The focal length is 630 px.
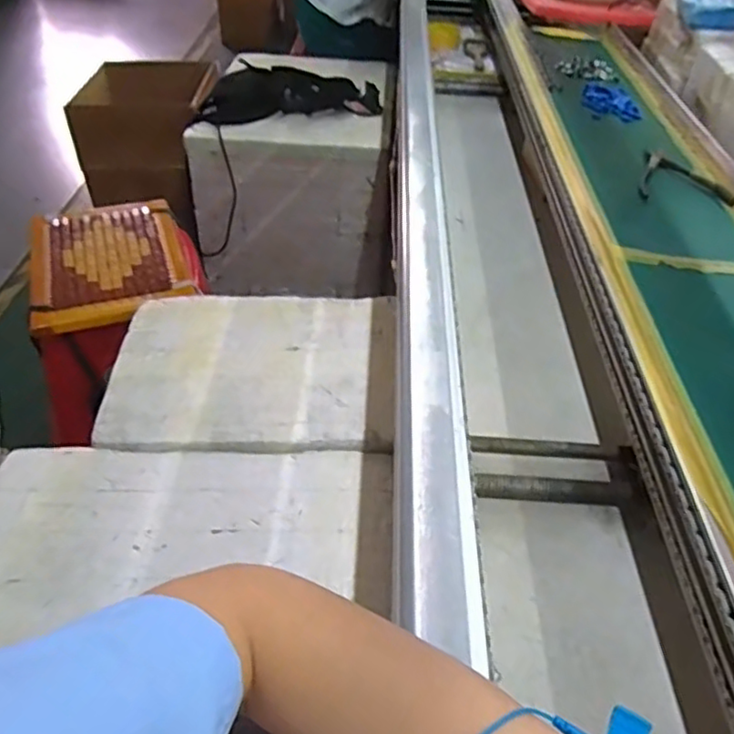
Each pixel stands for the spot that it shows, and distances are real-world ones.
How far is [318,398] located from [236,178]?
2.878 ft

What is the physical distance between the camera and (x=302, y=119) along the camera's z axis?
1.529 m

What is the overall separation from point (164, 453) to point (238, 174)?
0.929 m

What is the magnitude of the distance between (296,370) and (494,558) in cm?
41.2

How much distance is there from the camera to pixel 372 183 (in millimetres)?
1474

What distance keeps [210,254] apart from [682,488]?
4.435 ft

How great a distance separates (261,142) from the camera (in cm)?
144.6

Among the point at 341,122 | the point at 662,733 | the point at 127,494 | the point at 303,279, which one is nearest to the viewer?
the point at 662,733

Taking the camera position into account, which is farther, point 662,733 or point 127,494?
point 127,494

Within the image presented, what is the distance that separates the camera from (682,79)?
1116mm

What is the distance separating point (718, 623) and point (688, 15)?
1.137 metres

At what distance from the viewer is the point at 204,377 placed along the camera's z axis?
2.751 feet

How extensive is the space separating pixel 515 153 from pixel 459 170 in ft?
0.428

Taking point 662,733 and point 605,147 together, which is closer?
point 662,733

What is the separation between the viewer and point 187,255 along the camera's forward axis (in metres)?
1.179

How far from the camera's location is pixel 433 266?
611mm

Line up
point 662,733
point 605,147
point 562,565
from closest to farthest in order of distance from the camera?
point 662,733 < point 562,565 < point 605,147

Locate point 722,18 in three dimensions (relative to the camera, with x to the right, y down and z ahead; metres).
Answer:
(0.620, -0.607, 1.105)

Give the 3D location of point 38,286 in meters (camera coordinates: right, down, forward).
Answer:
(-0.530, -0.130, 1.022)

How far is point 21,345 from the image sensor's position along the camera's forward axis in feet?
5.553

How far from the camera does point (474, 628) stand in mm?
353

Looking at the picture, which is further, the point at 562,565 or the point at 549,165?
the point at 549,165

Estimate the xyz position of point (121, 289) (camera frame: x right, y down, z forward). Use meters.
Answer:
(-0.403, -0.128, 1.041)
